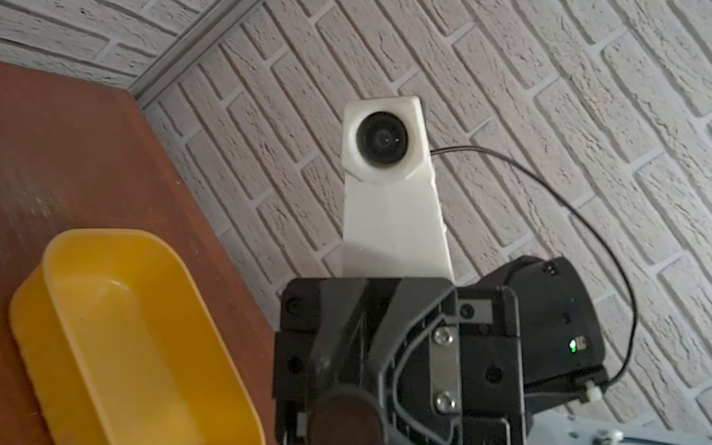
Euclidean the spot at (652, 120)–the spot at (572, 296) (cm): 47.9
more distant of the spot at (690, 210) / the spot at (572, 296): spot at (690, 210)
straight-line distance the spot at (466, 102) to the spot at (357, 35) (cm): 18.4
the spot at (357, 35) z-depth (cm): 71.2
